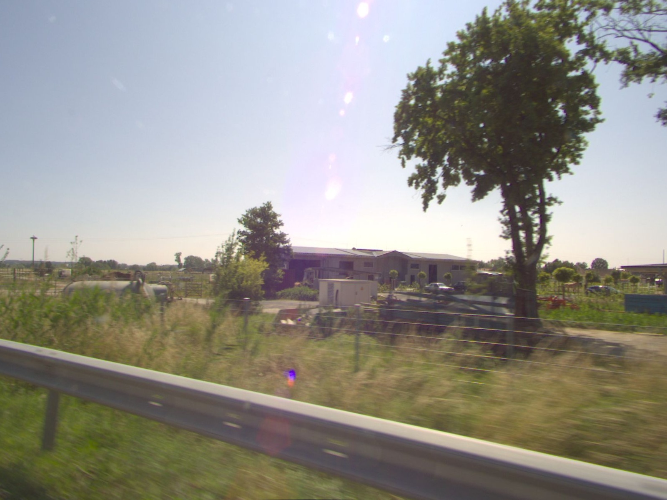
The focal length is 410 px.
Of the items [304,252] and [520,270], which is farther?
[304,252]

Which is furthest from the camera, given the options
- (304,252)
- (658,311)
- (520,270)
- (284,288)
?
(304,252)

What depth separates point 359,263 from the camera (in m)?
71.7

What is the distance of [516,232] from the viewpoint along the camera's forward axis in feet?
73.2

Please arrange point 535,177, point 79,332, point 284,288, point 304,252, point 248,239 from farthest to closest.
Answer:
point 304,252 → point 284,288 → point 248,239 → point 535,177 → point 79,332

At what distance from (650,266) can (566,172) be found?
10480mm

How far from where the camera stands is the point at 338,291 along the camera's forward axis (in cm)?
2706

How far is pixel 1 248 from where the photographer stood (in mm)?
21664

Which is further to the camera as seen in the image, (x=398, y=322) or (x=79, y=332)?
(x=398, y=322)

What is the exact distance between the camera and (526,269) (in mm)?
21372

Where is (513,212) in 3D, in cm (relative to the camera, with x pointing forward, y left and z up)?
(2245, -953, 192)

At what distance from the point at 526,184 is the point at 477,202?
2671 millimetres

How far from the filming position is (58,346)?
6.59 m

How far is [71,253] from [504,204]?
2030cm

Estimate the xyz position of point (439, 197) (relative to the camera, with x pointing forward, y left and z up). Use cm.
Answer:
(2770, -699, 332)

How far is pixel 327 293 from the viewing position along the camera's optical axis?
93.5ft

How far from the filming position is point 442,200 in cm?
2787

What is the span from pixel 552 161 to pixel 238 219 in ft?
92.5

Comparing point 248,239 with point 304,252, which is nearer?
point 248,239

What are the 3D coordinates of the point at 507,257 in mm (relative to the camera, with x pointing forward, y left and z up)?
(21748, -8938, -378)

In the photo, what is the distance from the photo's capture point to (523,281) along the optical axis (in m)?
21.3

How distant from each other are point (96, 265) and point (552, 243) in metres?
67.5

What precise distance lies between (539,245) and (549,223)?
118cm
